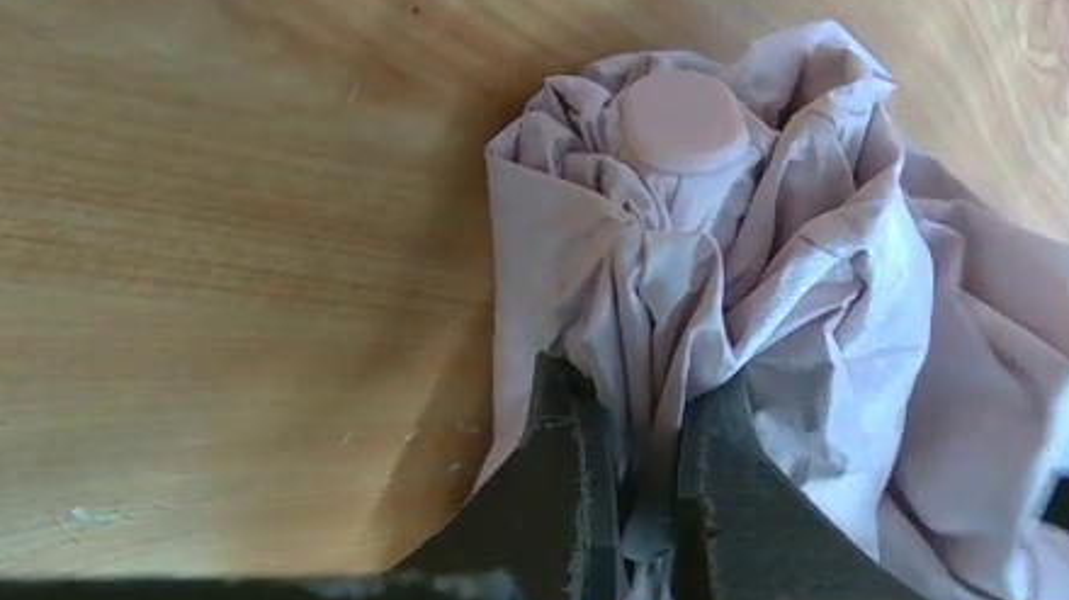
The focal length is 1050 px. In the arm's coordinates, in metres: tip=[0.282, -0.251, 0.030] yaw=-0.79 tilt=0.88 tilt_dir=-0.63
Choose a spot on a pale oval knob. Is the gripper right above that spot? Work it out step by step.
Pale oval knob: at (686, 117)
Where the gripper would land: (503, 274)
Error right in the picture ≈ 0.014 m
Error up in the picture ≈ 0.034 m
Picture right, in the arm's axes = (cos(yaw), sin(yaw)) = (cos(-0.79), sin(-0.79)) = (0.704, -0.710)
Picture up, in the arm's axes = (-sin(yaw), cos(yaw)) = (0.710, 0.704)
Move = error right · picture right + error up · picture up = 0.014 · (0.704, -0.710) + 0.034 · (0.710, 0.704) = (0.034, 0.014) m
New position = tip + move = (0.282, -0.251) + (0.034, 0.014) = (0.316, -0.237) m
Distance to move = √(0.034² + 0.014²) = 0.037 m
Lined up (within 0.02 m)? 0.037 ≥ 0.02, so no
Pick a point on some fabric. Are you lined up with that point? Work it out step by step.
Fabric: at (734, 236)
Where the gripper would land: (503, 274)
Error right in the picture ≈ 0.011 m
Error up in the picture ≈ 0.021 m
Picture right, in the arm's axes = (cos(yaw), sin(yaw)) = (cos(-0.79), sin(-0.79)) = (0.704, -0.710)
Picture up, in the arm's axes = (-sin(yaw), cos(yaw)) = (0.710, 0.704)
Move = error right · picture right + error up · picture up = 0.011 · (0.704, -0.710) + 0.021 · (0.710, 0.704) = (0.023, 0.007) m
New position = tip + move = (0.282, -0.251) + (0.023, 0.007) = (0.305, -0.244) m
Distance to move = √(0.023² + 0.007²) = 0.024 m
Lined up (within 0.02 m)? 0.024 ≥ 0.02, so no
